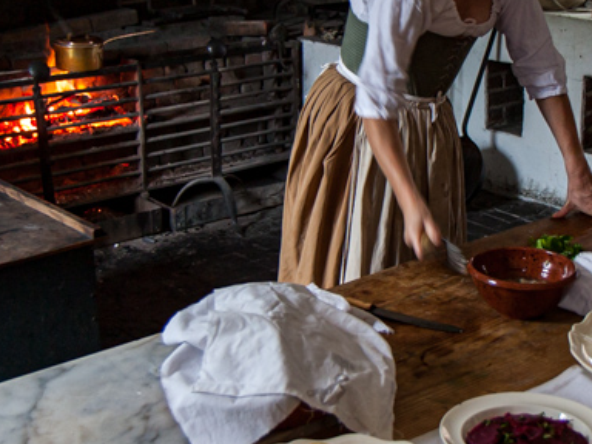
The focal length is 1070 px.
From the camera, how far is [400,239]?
2.86 metres

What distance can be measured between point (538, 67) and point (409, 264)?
30.8 inches

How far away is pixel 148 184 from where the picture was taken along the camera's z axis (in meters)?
5.22

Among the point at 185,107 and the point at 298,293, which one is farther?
the point at 185,107

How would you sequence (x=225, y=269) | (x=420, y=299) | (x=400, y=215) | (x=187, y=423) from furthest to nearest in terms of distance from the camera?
(x=225, y=269) > (x=400, y=215) > (x=420, y=299) > (x=187, y=423)

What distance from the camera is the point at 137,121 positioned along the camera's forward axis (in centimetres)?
508

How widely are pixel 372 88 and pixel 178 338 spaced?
846 millimetres

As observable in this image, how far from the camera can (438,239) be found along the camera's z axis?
7.59 feet

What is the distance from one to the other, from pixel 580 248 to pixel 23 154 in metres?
3.20

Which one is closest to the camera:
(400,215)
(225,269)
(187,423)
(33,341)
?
(187,423)

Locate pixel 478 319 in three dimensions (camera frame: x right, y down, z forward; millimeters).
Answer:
(356, 190, 2068)

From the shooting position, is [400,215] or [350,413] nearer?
[350,413]

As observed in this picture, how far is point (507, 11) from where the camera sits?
2.73 meters

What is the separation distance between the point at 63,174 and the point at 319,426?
344cm

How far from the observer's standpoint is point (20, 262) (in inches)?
136

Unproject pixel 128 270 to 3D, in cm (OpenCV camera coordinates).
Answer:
(-72, 21, 479)

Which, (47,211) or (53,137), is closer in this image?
(47,211)

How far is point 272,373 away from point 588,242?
106cm

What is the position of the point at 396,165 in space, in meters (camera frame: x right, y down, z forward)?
(0.23, -0.13, 2.42)

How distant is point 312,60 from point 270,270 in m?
1.32

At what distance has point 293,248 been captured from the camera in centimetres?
300

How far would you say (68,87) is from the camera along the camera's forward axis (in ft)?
17.0

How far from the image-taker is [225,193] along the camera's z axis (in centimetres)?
525
